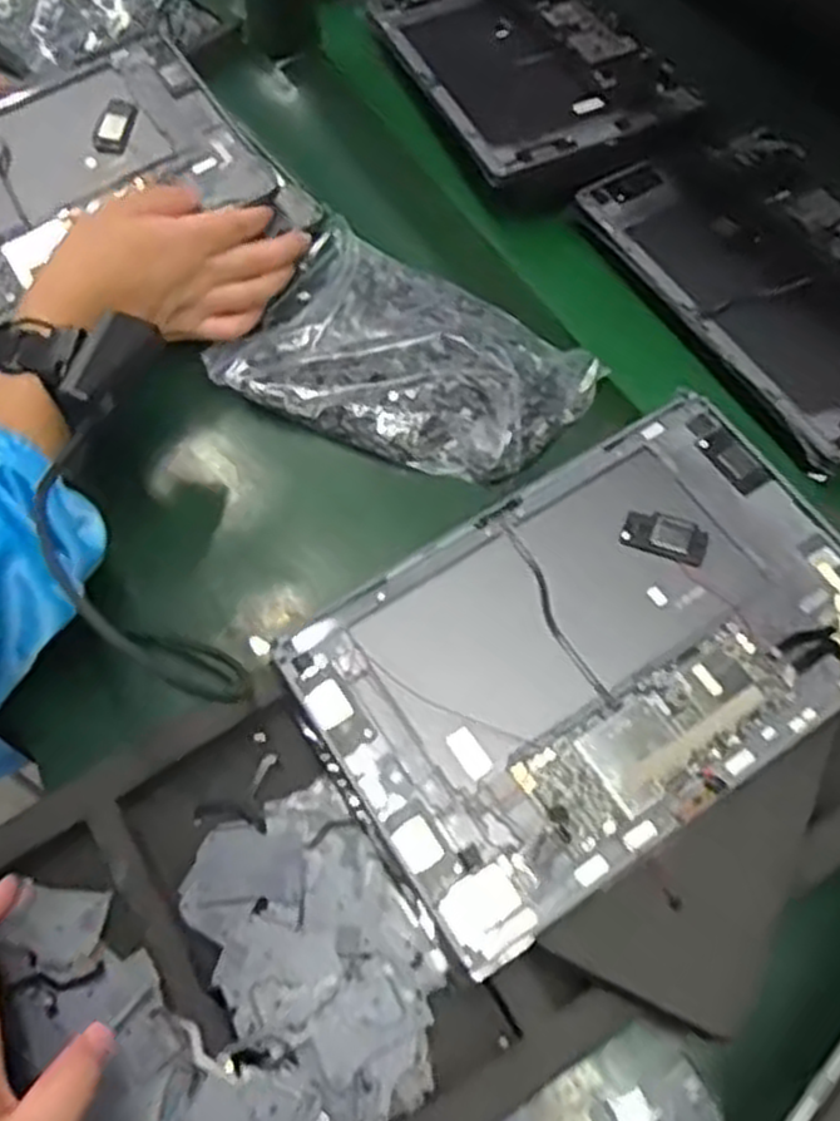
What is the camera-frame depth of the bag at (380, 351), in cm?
56.4
